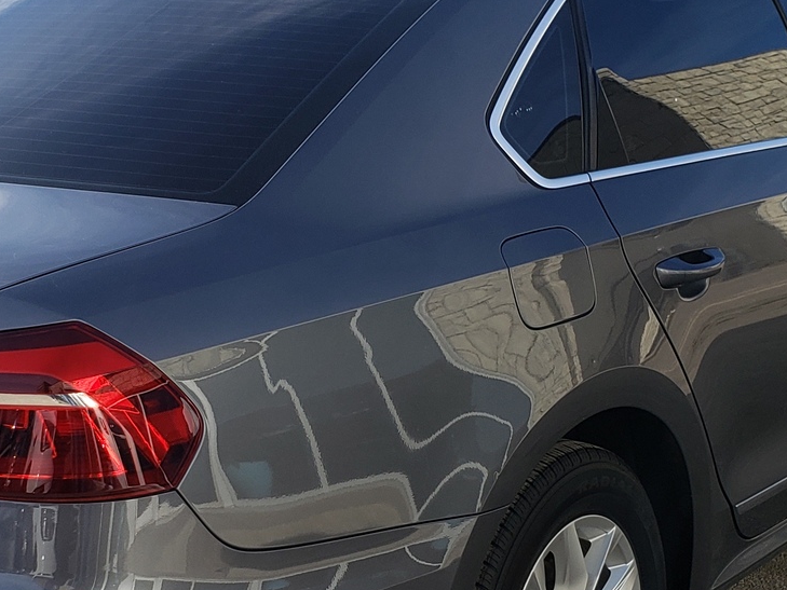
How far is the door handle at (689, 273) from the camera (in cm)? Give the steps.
Edge pixels: (657, 282), (724, 260)
Physical size ≈ 11.3 cm
Size in the image = √((724 − 657)² + (282 − 260)²) = 71 px
Focal length ≈ 1660 px
Distance = focal length × physical size ÷ size in the image = 1660 × 11.3 ÷ 71 = 264.2 cm
